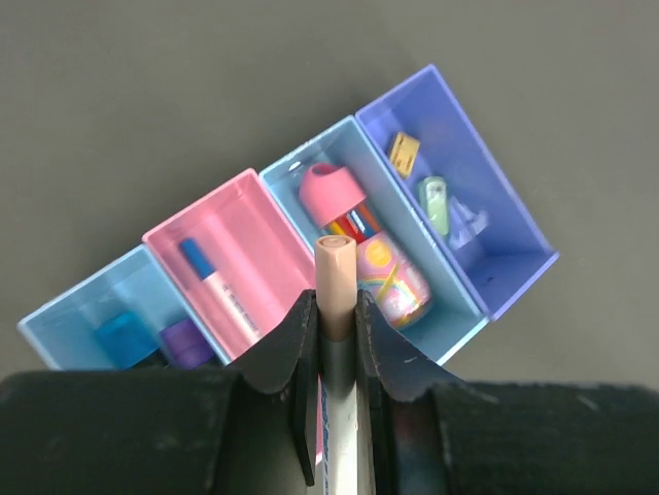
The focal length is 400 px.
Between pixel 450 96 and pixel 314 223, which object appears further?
pixel 314 223

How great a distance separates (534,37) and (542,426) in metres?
0.460

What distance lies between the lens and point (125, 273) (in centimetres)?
26.2

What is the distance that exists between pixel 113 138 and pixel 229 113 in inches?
3.32

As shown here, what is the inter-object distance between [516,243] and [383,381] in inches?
11.24

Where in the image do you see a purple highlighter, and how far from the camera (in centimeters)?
[185, 340], 27.5 centimeters

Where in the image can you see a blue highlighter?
(122, 335)

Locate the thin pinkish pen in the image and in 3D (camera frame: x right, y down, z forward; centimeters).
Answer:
(335, 276), at (0.0, 0.8, 11.4)

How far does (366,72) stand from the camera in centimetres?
34.1

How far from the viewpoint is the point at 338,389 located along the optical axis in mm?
126

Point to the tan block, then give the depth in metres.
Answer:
(404, 151), 0.330 metres

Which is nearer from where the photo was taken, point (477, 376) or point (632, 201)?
point (477, 376)

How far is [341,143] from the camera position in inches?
11.24

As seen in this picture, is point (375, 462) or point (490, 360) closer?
point (375, 462)

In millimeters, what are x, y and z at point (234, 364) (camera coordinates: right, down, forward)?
(-21, 24, 83)

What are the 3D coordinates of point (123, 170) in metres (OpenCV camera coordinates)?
(-0.153, -0.056, 0.288)

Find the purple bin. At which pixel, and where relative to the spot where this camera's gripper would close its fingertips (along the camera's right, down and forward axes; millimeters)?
(494, 237), offset (134, -28, 188)

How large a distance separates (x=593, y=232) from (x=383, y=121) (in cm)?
24.4

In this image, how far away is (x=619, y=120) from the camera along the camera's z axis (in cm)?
41.6

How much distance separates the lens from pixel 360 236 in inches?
11.33

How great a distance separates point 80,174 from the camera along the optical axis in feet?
0.919

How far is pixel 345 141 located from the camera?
28.1 cm

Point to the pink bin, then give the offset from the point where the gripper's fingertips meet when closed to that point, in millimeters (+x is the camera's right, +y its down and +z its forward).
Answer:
(242, 211), offset (-71, -46, 154)
